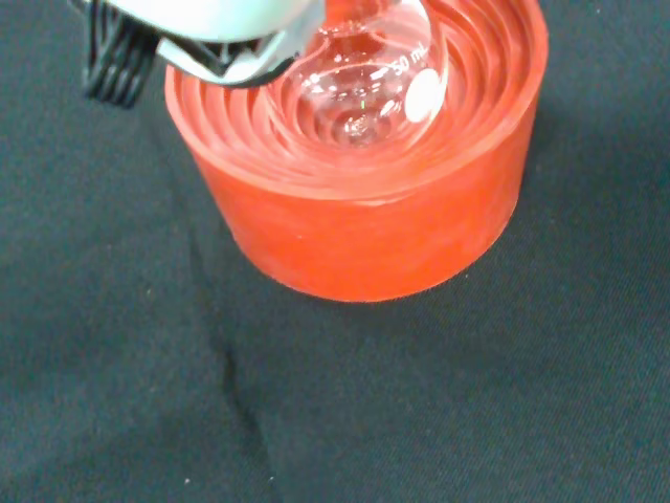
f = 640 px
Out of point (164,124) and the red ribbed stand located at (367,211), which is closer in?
The red ribbed stand located at (367,211)
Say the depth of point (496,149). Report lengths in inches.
5.6 inches
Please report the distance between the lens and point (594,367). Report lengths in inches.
6.3 inches
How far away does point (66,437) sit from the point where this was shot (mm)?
168 millimetres
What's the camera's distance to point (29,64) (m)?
0.249 metres
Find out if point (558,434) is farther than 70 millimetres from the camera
Yes
